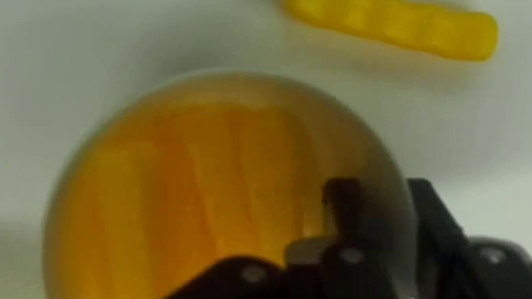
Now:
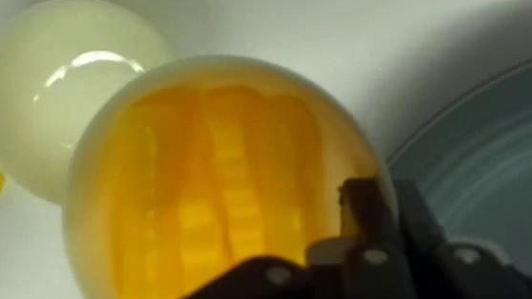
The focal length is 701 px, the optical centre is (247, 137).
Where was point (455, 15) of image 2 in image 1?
out of view
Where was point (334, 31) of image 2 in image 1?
out of view
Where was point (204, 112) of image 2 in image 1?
moved
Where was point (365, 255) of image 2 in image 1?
on the gripper
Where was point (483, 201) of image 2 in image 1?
out of view
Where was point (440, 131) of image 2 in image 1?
out of view
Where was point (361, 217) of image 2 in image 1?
on the gripper
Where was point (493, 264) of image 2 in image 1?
on the gripper
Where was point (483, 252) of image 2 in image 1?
on the gripper
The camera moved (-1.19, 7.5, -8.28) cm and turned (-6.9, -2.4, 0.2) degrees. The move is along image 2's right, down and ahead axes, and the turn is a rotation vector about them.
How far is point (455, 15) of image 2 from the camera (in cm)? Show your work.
Match in image 1: out of view, so can't triangulate
Estimated depth ≈ 28.1 cm
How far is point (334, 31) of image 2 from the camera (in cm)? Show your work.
Match in image 1: out of view, so can't triangulate
Estimated depth ≈ 28.4 cm
